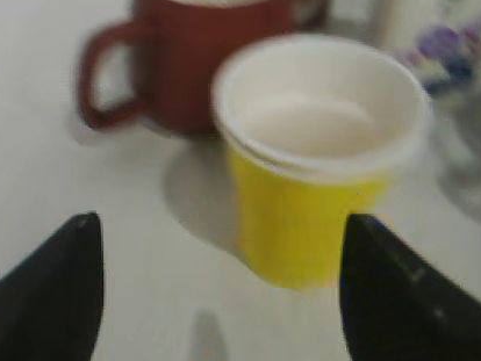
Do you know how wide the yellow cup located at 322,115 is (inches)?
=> 2.5
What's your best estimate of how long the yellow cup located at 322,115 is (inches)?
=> 3.5
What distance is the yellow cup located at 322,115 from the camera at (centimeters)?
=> 22.4
